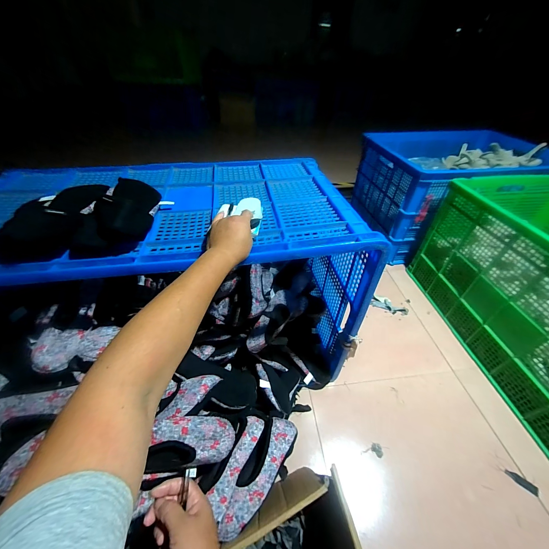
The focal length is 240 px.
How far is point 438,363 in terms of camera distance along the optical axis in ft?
3.242

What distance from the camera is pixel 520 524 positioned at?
676mm

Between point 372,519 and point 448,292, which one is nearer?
point 372,519

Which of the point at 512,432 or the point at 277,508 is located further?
the point at 512,432

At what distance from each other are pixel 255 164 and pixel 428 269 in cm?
102.4

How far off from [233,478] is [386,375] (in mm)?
703

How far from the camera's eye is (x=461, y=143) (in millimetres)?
1692

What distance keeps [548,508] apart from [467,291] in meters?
0.700

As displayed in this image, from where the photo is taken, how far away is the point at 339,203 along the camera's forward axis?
2.107 feet

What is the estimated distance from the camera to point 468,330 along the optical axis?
1064mm

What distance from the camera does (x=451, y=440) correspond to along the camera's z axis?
0.809 m

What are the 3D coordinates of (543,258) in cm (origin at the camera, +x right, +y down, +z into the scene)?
(88.1, -5.3, 79.4)

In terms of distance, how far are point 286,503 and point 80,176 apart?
1.028 metres

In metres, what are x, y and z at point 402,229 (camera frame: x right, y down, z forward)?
(0.676, -0.235, 1.278)

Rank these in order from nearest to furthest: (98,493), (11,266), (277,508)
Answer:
(98,493)
(11,266)
(277,508)

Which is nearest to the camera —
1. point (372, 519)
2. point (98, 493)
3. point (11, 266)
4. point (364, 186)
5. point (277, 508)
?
point (98, 493)

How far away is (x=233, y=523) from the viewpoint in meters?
0.471

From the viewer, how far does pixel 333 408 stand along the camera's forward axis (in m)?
0.872

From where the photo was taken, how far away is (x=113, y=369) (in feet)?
0.743

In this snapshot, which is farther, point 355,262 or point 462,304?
point 462,304

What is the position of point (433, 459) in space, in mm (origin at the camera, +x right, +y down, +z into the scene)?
(513, 597, 782)

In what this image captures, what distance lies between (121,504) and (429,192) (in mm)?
1417

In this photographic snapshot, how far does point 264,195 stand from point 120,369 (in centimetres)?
58.2
